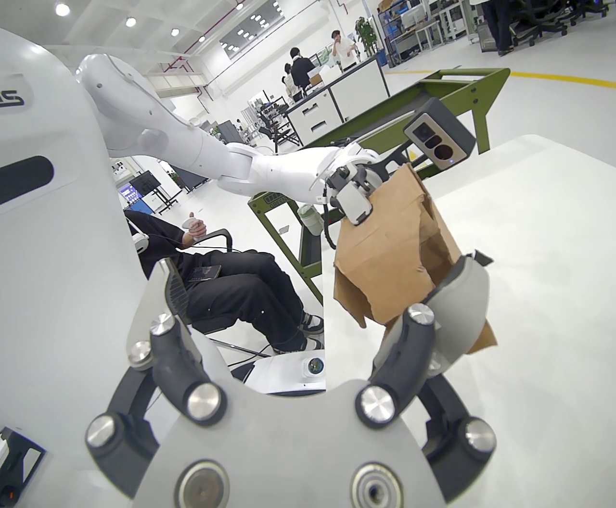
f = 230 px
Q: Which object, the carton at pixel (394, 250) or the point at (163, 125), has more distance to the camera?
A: point at (163, 125)
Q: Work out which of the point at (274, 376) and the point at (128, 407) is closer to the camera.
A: point at (128, 407)
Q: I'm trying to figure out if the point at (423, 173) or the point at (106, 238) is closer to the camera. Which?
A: point at (106, 238)
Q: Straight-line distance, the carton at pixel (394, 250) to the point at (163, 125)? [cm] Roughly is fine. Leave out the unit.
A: 41
